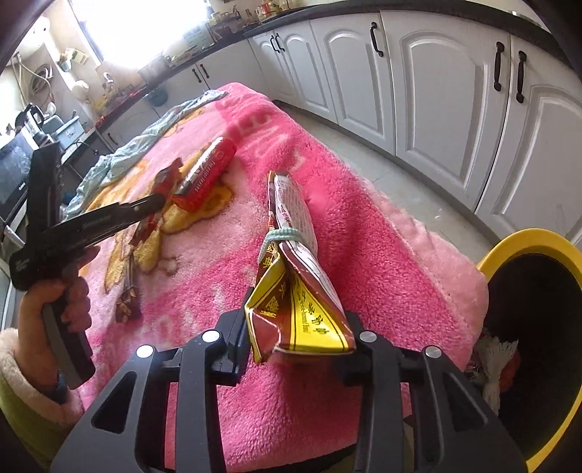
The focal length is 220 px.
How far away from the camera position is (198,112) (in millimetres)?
445

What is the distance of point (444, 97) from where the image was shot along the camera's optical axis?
1.329 feet

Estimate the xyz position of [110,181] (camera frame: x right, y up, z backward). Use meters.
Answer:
(-0.443, 0.144, -0.409)

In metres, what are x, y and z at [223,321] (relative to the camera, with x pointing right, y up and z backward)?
(-0.029, -0.036, -0.090)

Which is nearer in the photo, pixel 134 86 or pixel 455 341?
pixel 455 341

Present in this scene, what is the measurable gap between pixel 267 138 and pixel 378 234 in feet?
0.597

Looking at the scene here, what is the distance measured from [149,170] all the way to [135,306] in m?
0.286

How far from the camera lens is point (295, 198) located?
124 millimetres

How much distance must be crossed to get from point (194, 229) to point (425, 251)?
0.193 metres

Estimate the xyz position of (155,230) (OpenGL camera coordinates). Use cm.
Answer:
(-15.1, 1.0, -22.0)

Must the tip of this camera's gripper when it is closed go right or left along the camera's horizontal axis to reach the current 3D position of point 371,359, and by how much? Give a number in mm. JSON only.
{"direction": "right", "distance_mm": 28}

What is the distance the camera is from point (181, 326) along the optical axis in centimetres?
14.4

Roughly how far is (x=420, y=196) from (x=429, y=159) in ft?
0.591

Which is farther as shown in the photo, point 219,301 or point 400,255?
point 219,301

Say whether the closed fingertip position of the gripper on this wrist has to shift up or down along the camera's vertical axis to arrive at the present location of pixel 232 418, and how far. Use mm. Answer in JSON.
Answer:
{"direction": "down", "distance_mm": 69}

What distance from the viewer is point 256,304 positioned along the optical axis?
0.273ft

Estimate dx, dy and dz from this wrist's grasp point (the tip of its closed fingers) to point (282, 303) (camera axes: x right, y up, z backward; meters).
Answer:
(-0.004, 0.011, 0.044)

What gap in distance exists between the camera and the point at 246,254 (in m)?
0.161

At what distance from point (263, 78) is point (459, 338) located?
1845 millimetres

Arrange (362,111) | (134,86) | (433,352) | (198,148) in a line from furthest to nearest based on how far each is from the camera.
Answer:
(134,86), (362,111), (198,148), (433,352)

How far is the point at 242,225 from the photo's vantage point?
0.588ft

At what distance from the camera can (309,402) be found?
0.299 ft

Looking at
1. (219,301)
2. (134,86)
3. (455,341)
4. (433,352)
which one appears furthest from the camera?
(134,86)

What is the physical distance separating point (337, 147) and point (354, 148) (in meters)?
0.096

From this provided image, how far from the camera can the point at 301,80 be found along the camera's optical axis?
1041mm

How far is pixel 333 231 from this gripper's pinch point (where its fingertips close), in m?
0.049

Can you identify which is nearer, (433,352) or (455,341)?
(433,352)
